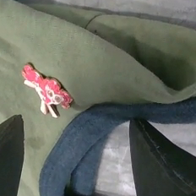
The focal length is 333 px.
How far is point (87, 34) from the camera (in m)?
0.136
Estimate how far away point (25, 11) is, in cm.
14.2
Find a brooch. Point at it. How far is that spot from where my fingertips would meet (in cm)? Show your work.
Where the fingertips would meet: pixel (76, 123), depth ~ 14.9 cm
Brooch: pixel (45, 89), depth ~ 16.4 cm
Forward = object depth - fingertip depth = 16.4 - 14.9 = 1.5 cm
Right of the fingertips ~ -1.5 cm
Down from the fingertips ~ -1.4 cm
Total distance = sqrt(forward**2 + right**2 + down**2) = sqrt(1.5**2 + (-1.5)**2 + (-1.4)**2) = 2.5 cm
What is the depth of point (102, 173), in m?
0.195
